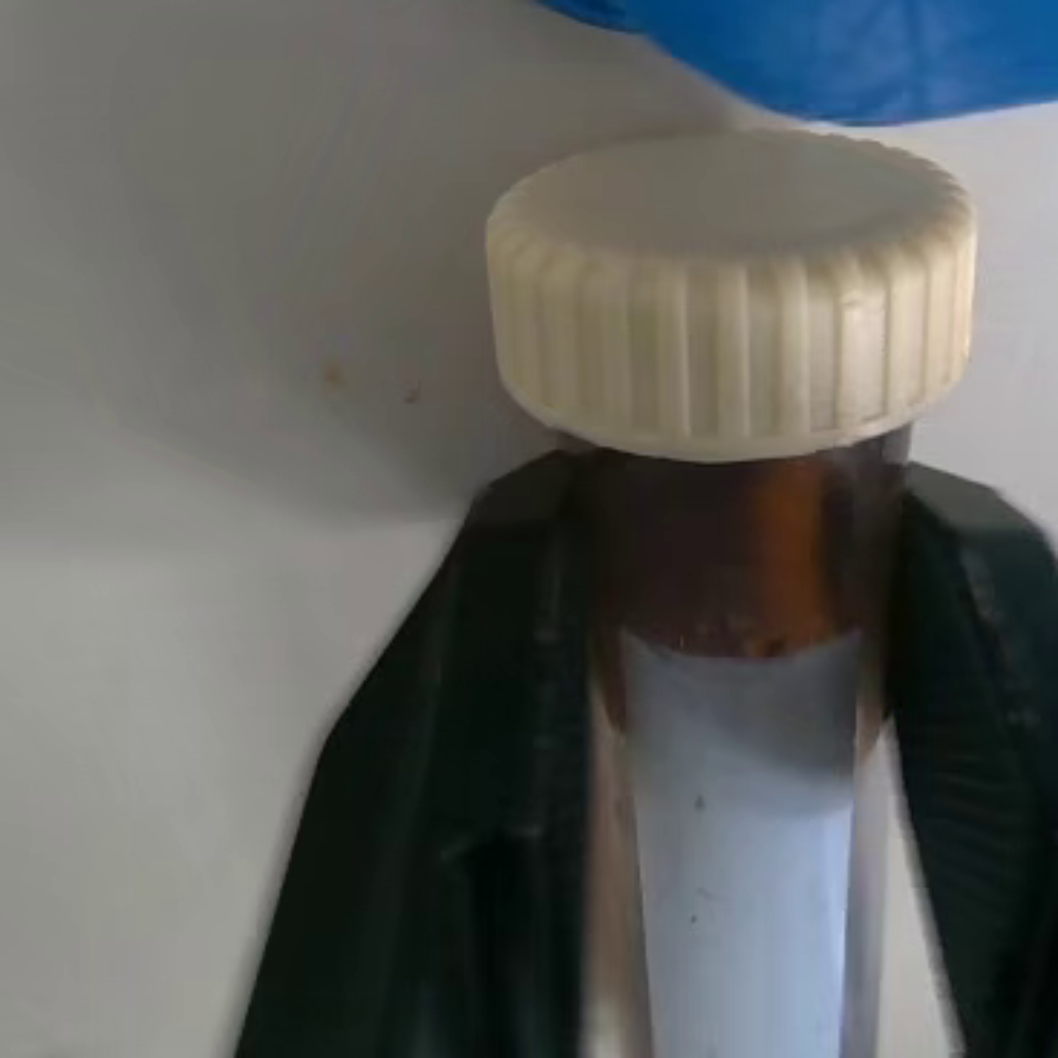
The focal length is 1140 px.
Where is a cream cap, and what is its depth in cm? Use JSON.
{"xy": [725, 292], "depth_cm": 6.9}
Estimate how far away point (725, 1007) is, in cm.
9.7
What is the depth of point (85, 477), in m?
0.10
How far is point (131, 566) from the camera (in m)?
0.11
